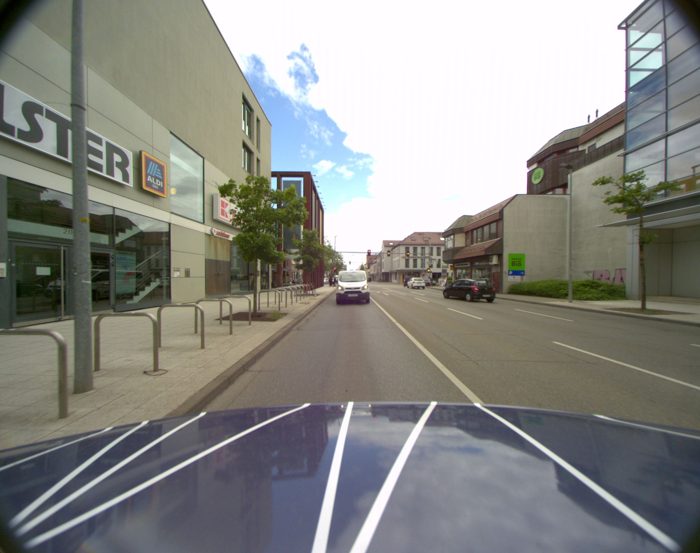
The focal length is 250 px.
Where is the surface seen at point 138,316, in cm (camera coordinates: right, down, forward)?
(-754, 132, 869)

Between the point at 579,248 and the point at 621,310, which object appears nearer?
the point at 621,310

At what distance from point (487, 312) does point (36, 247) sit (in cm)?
1502

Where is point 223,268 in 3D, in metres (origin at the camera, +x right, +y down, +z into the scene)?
(-8.20, -0.68, 15.76)

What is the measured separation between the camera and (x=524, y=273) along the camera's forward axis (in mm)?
22158

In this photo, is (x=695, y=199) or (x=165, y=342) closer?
(x=165, y=342)

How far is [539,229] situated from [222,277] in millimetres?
26288

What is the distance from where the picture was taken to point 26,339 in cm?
576

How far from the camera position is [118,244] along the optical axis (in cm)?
915

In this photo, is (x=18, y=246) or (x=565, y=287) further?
(x=565, y=287)

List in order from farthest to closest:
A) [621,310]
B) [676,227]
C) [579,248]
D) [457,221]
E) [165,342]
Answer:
[457,221], [579,248], [676,227], [621,310], [165,342]

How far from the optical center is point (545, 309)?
12.0 metres

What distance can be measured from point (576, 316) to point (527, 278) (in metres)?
14.2

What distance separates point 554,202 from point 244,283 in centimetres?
3081

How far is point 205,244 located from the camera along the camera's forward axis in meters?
13.8

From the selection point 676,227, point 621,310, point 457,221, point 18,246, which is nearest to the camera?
point 18,246

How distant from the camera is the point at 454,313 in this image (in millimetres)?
10488

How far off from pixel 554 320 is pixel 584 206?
61.7 feet

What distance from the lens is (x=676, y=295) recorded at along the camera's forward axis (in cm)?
1334

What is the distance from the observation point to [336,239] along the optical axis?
136 ft

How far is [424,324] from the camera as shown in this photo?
7978 mm

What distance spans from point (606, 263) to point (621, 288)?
514cm

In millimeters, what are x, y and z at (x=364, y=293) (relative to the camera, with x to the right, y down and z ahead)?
(756, 822, 14501)
